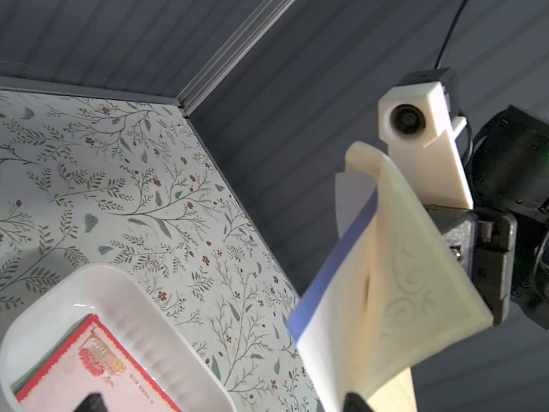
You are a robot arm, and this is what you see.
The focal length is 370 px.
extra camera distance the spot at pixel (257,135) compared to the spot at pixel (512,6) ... 7 inches
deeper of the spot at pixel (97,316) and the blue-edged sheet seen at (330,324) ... the spot at pixel (97,316)
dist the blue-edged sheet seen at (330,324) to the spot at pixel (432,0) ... 29 inches
